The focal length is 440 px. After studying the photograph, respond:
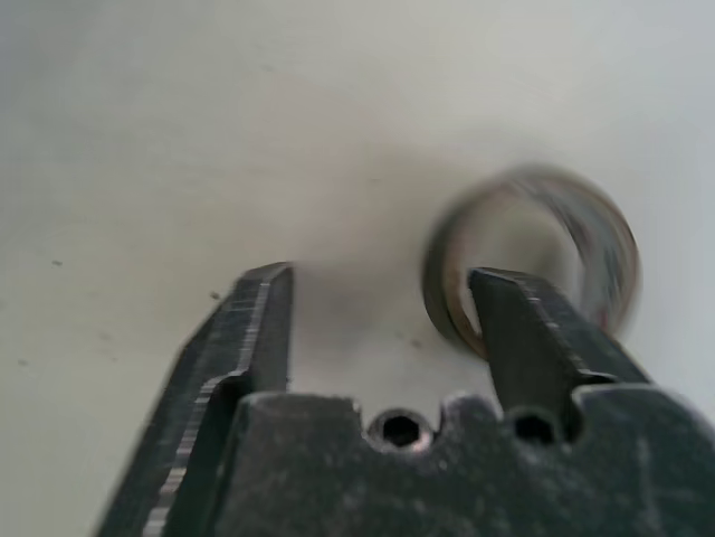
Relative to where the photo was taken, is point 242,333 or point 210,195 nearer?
point 242,333

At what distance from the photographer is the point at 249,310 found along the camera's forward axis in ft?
0.24

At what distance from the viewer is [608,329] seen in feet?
0.34

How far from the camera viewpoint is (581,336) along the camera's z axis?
0.228 feet

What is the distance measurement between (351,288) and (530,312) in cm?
4.4

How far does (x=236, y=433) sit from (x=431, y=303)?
0.06 meters

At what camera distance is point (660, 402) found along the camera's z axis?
0.06 metres

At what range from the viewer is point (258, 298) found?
0.08 metres

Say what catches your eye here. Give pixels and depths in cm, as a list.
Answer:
- small dark tape roll [531,262]: 10.9 cm

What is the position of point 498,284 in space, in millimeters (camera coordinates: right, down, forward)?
(30, 4, 90)

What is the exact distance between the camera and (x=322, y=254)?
0.352ft

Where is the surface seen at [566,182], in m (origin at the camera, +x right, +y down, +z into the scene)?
(0.051, -0.020, 0.105)

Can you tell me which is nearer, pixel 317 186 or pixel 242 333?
pixel 242 333

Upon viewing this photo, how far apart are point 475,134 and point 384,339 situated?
0.06 metres

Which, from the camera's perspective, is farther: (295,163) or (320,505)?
(295,163)

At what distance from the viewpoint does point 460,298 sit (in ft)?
0.35

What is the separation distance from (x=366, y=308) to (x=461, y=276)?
2.4 cm

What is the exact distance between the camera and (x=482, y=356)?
10.2 cm
